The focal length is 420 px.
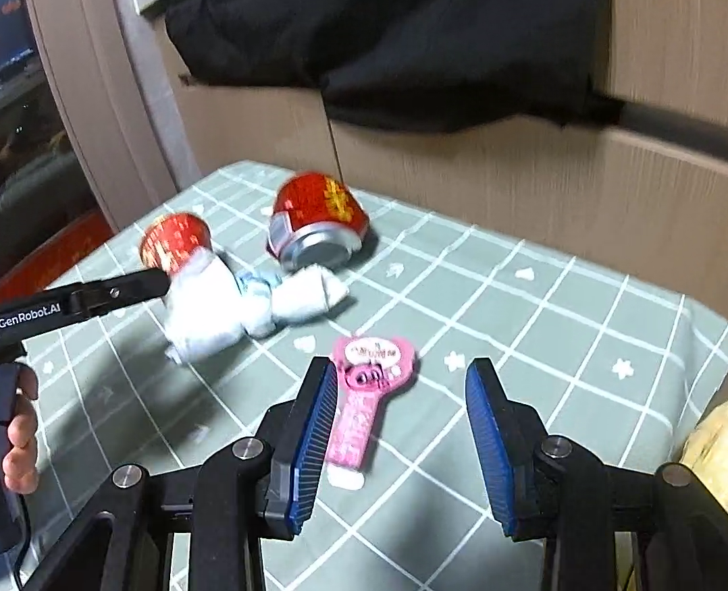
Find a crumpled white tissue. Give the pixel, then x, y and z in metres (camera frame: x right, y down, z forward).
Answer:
[248,303], at (-0.084, 0.006, 0.293)

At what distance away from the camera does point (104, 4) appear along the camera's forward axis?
52.4cm

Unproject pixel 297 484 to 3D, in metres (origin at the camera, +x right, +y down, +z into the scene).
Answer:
(-0.014, 0.037, 0.075)

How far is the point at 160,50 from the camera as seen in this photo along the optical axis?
0.65m

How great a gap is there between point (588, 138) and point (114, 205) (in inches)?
34.53

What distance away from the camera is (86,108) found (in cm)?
62.7

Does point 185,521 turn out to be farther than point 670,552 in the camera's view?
Yes

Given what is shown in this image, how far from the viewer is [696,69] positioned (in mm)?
158

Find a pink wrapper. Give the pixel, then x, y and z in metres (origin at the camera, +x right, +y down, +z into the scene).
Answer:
(366, 397), at (0.001, 0.059, 0.235)

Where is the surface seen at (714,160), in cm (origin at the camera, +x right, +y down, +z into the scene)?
(22.3, -8.2, 18.4)

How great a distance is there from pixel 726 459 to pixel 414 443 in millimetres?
174

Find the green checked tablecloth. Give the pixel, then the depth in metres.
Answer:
(538,316), 0.272 metres

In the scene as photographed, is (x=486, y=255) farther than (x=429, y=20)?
Yes

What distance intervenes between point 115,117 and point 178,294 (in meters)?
0.63

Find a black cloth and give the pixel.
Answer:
(403, 26)

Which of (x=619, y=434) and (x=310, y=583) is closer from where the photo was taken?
(x=310, y=583)

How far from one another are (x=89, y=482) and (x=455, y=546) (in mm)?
244

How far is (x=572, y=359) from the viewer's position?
240 mm

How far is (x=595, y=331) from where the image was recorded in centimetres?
25.1

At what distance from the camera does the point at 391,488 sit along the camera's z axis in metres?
0.21

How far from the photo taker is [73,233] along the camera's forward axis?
1747 millimetres
